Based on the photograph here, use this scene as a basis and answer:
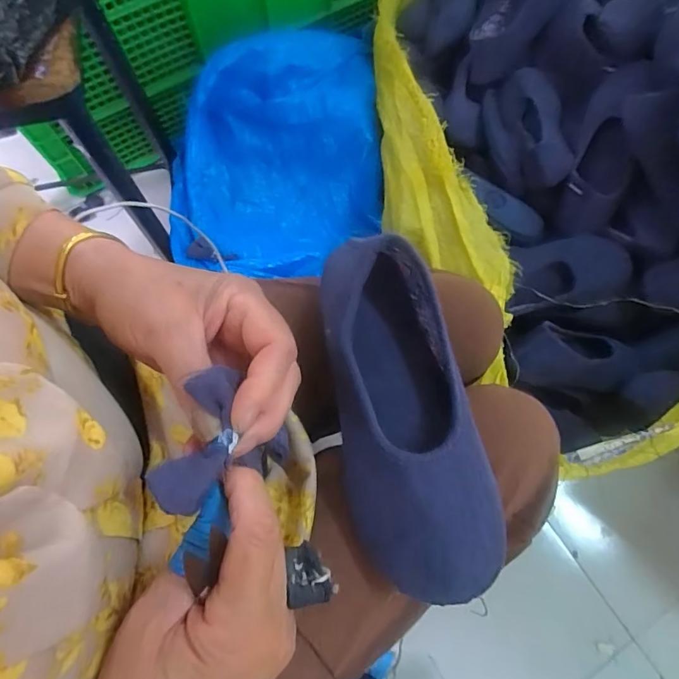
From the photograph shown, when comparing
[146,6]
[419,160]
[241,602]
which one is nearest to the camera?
[241,602]

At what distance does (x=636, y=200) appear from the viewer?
2.195 feet

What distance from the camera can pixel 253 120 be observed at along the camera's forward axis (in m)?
0.74

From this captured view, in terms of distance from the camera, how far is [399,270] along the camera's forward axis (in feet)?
1.22

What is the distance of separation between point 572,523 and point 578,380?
1.034 ft

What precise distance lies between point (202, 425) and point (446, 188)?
0.53m

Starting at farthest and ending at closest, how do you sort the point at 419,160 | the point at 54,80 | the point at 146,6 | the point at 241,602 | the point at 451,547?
the point at 146,6, the point at 419,160, the point at 54,80, the point at 451,547, the point at 241,602

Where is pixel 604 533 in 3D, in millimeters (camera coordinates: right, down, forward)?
(460, 337, 799)

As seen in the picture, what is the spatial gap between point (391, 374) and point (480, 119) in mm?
655

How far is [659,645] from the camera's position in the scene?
71.9 cm

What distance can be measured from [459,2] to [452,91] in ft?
0.70

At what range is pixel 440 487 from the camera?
0.944 feet

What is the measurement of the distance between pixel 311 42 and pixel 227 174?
275mm

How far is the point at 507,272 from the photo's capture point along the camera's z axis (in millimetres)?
573

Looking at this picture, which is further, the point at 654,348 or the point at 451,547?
the point at 654,348

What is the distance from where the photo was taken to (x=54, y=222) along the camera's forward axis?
26.1cm

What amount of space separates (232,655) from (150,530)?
0.309ft

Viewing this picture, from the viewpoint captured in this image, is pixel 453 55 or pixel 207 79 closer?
pixel 207 79

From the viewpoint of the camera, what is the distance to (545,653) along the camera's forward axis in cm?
70.6

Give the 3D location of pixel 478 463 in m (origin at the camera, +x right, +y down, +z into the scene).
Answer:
(0.091, 0.081, 0.302)

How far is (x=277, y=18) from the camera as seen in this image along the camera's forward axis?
1.01 m

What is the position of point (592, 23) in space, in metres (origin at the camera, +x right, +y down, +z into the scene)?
(0.396, -0.494, 0.721)

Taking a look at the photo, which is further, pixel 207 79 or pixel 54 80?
pixel 207 79
